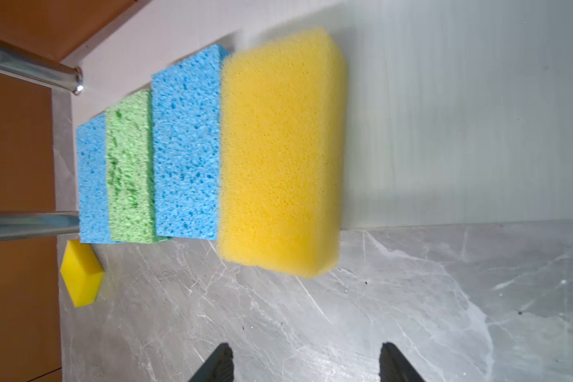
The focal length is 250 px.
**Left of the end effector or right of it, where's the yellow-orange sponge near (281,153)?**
Left

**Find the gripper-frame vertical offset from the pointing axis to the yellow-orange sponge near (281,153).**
57 millimetres up

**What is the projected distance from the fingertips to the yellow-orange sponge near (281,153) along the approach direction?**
64 millimetres

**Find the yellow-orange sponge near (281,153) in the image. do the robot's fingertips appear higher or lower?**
Lower

